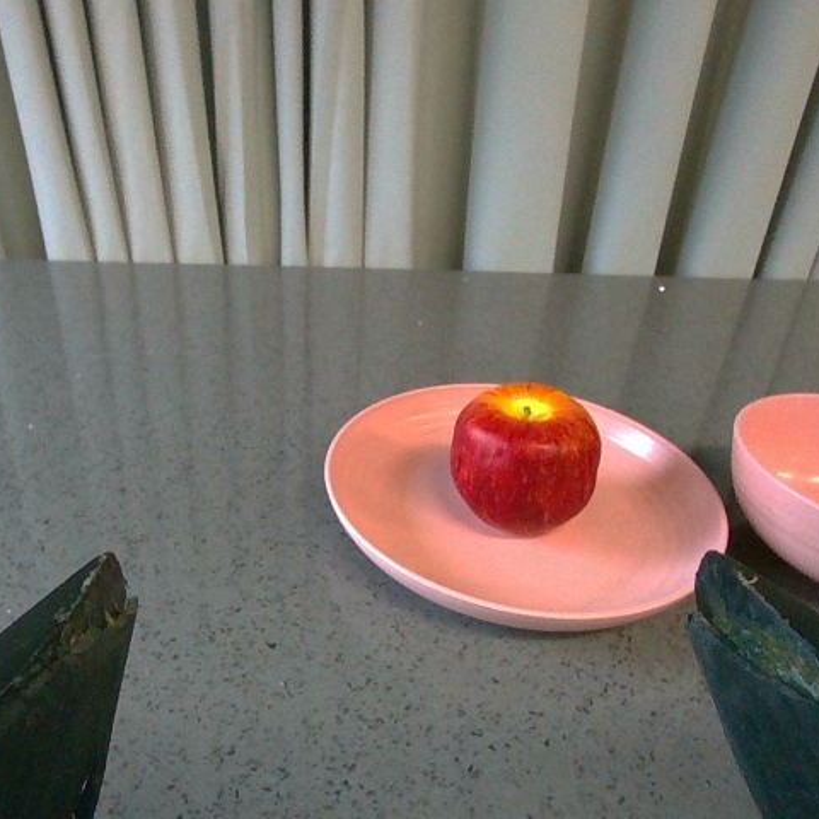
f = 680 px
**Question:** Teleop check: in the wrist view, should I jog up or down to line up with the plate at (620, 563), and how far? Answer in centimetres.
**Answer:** down 14.9 cm

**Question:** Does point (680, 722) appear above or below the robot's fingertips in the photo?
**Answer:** below

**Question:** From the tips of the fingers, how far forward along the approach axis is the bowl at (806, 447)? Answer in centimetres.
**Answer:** 23.4 cm

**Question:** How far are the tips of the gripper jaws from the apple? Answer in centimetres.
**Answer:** 21.5 cm

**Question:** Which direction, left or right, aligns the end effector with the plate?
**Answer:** right

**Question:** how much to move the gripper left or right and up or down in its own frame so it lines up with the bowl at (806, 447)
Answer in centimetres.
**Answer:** right 24.8 cm, down 12.9 cm

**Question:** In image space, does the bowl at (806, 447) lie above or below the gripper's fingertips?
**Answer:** above

